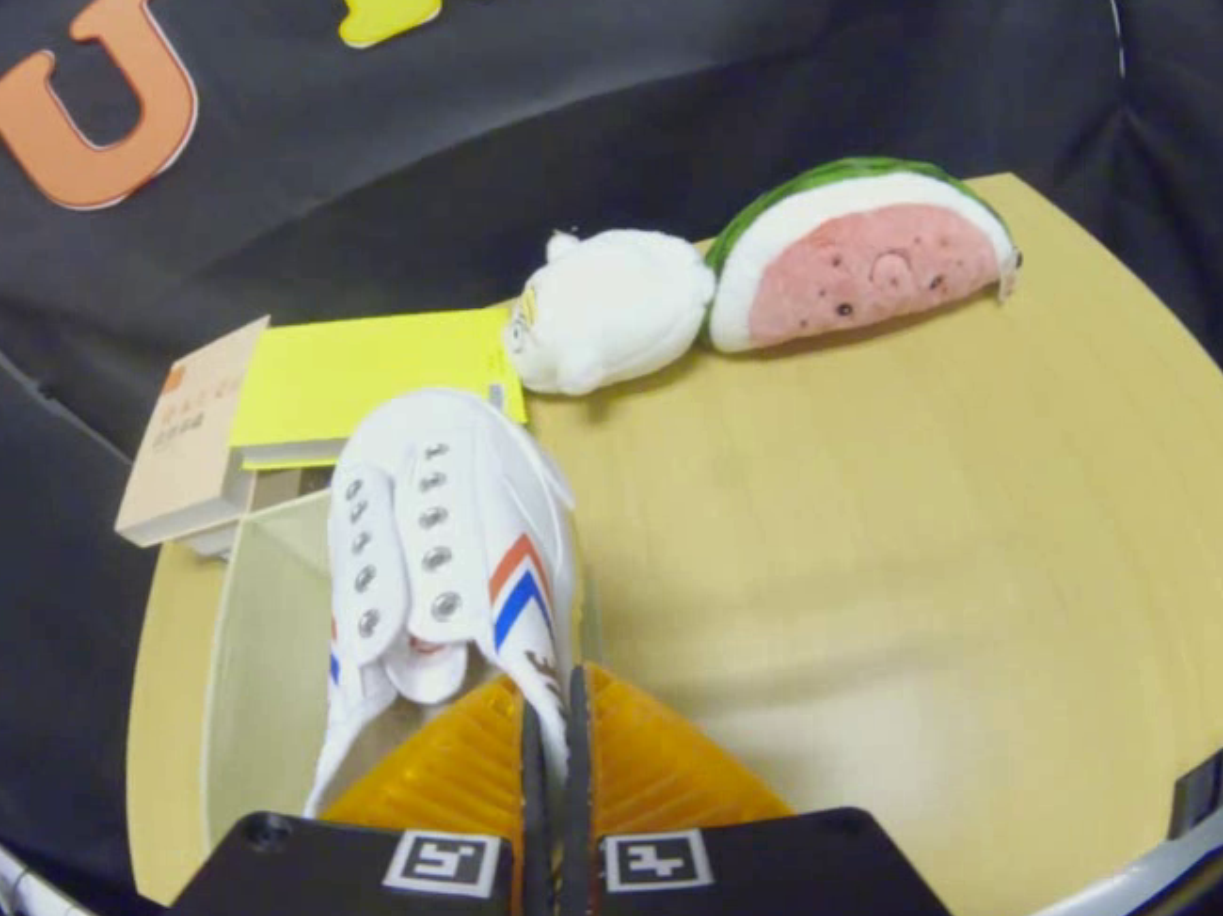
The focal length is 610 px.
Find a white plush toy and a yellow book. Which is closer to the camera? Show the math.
White plush toy: pixel (612, 303), depth ≈ 47.7 cm
Yellow book: pixel (328, 369), depth ≈ 53.2 cm
Comparison: 47.7 < 53.2
Answer: white plush toy
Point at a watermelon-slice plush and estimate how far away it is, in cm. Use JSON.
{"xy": [864, 241], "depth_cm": 41.2}
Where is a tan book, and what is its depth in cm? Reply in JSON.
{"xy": [187, 491], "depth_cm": 46.4}
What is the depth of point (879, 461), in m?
0.412
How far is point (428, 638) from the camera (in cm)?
14.3
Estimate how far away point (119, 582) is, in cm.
77.7
